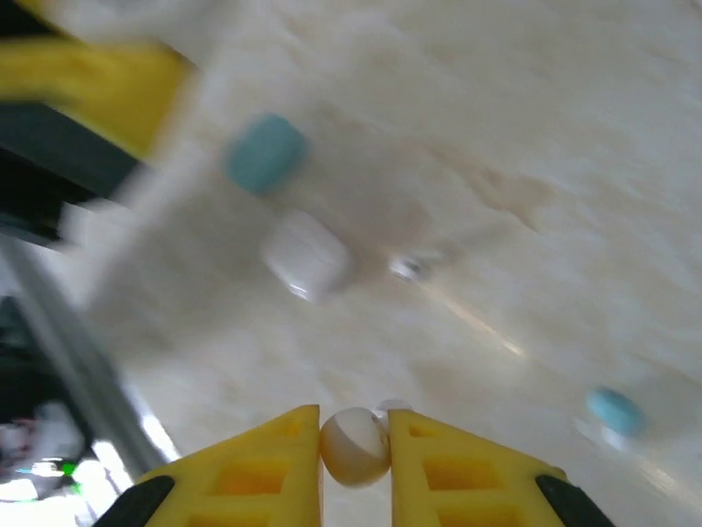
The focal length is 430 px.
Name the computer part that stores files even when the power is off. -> The storage drive
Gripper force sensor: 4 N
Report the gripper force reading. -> 4 N
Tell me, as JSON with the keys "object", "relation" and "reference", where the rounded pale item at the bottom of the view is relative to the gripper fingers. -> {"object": "rounded pale item", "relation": "between", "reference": "yellow gripper fingers"}
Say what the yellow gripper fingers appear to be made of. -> The yellow gripper fingers look like they are made of plastic.
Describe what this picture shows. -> A blurry view of a yellow gripper holding a small rounded, pale object above a glossy marble-patterned surface with a few small teal, white and shiny items on it.
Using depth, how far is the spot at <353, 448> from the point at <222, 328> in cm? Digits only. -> 25.0
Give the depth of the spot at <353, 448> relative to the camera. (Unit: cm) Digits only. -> 8.2
